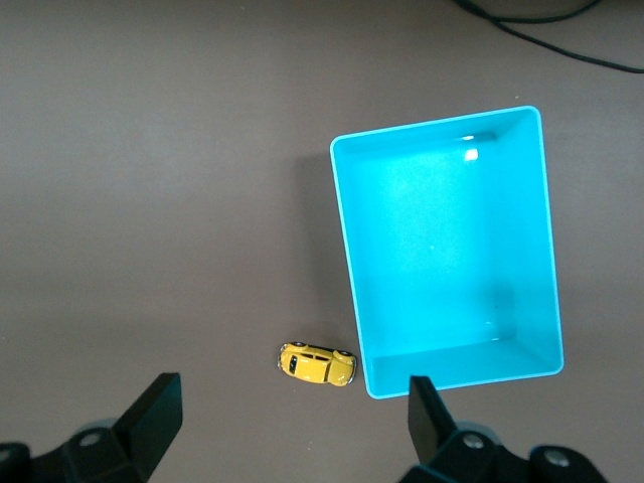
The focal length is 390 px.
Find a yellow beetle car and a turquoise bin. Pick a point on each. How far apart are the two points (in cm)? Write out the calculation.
Yellow beetle car: at (316, 364), depth ≈ 54.5 cm
Turquoise bin: at (444, 205), depth ≈ 54.6 cm
Gap across the image ≈ 28.6 cm
Depth gap = 54.6 - 54.5 = 0.1 cm
Distance = sqrt(gap across the image^2 + depth gap^2) = sqrt(28.6^2 + 0.1^2) = 28.6 cm
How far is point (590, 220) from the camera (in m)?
0.543
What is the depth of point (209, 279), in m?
0.571
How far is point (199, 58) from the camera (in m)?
0.537
